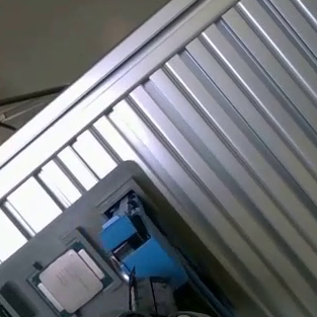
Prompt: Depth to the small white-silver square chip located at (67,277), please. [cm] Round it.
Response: 33cm

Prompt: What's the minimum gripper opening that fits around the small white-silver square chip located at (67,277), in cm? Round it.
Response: 4cm

